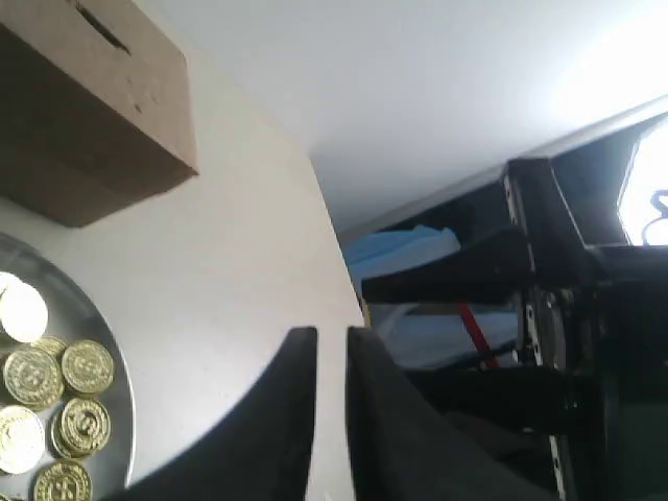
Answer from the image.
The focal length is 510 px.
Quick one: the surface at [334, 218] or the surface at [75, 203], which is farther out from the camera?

Farther: the surface at [334, 218]

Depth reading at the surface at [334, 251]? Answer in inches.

Close to 39.7 inches.

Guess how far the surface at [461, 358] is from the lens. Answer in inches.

82.4 inches from the camera.

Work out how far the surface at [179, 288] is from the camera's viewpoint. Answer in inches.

18.5 inches.

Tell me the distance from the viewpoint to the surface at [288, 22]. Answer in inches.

31.7 inches.

